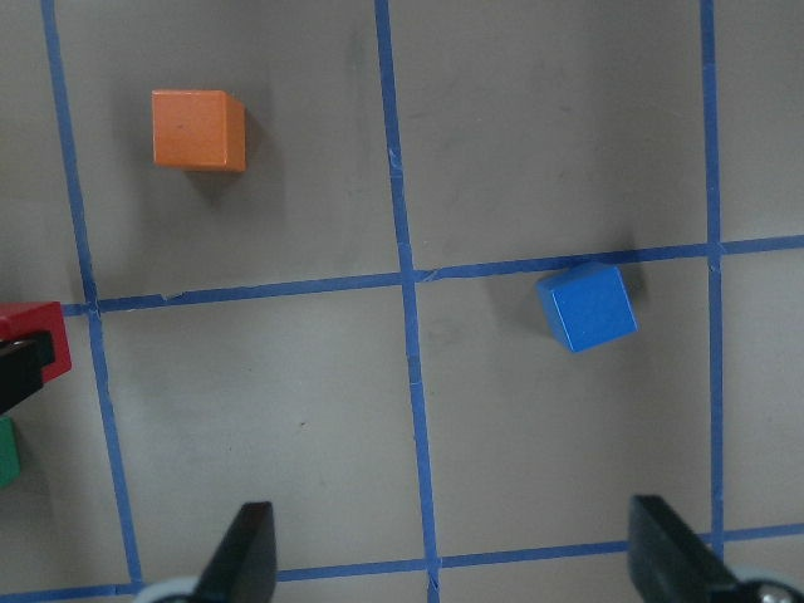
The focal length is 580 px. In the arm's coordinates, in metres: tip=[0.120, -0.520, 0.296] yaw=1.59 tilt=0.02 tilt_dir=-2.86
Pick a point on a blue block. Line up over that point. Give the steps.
Blue block: at (584, 300)
Spot straight below the gripper: (423, 347)
Gap right in the picture ≈ 0.111 m
Gap up in the picture ≈ 0.039 m
Picture right, in the arm's axes = (cos(yaw), sin(yaw)) = (cos(1.59), sin(1.59)) = (-0.019, 1.000)
Picture up, in the arm's axes = (-sin(yaw), cos(yaw)) = (-1.000, -0.019)
Move = gap right * picture right + gap up * picture up = 0.111 * (-0.019, 1.000) + 0.039 * (-1.000, -0.019) = (-0.041, 0.110) m
New position = tip + move = (0.120, -0.520) + (-0.041, 0.110) = (0.079, -0.410) m
Length of the move = sqrt((-0.041)^2 + 0.110^2) = 0.117 m
Lined up before the move (within 0.02 m)? 0.117 >= 0.02, so no
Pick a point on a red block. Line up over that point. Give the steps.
Red block: at (20, 319)
Spot straight below the gripper: (423, 347)
Gap right in the picture ≈ -0.253 m
Gap up in the picture ≈ 0.035 m
Picture right, in the arm's axes = (cos(yaw), sin(yaw)) = (cos(1.59), sin(1.59)) = (-0.019, 1.000)
Picture up, in the arm's axes = (-sin(yaw), cos(yaw)) = (-1.000, -0.019)
Move = gap right * picture right + gap up * picture up = -0.253 * (-0.019, 1.000) + 0.035 * (-1.000, -0.019) = (-0.030, -0.254) m
New position = tip + move = (0.120, -0.520) + (-0.030, -0.254) = (0.090, -0.774) m
Length of the move = sqrt((-0.030)^2 + (-0.254)^2) = 0.256 m
Lined up before the move (within 0.02 m)? 0.256 >= 0.02, so no
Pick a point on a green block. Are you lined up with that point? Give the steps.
Green block: at (9, 461)
Spot straight below the gripper: (423, 347)
Gap right in the picture ≈ -0.327 m
Gap up in the picture ≈ -0.086 m
Picture right, in the arm's axes = (cos(yaw), sin(yaw)) = (cos(1.59), sin(1.59)) = (-0.019, 1.000)
Picture up, in the arm's axes = (-sin(yaw), cos(yaw)) = (-1.000, -0.019)
Move = gap right * picture right + gap up * picture up = -0.327 * (-0.019, 1.000) + (-0.086) * (-1.000, -0.019) = (0.092, -0.325) m
New position = tip + move = (0.120, -0.520) + (0.092, -0.325) = (0.212, -0.845) m
Length of the move = sqrt(0.092^2 + (-0.325)^2) = 0.338 m
Lined up (within 0.02 m)? 0.338 >= 0.02, so no
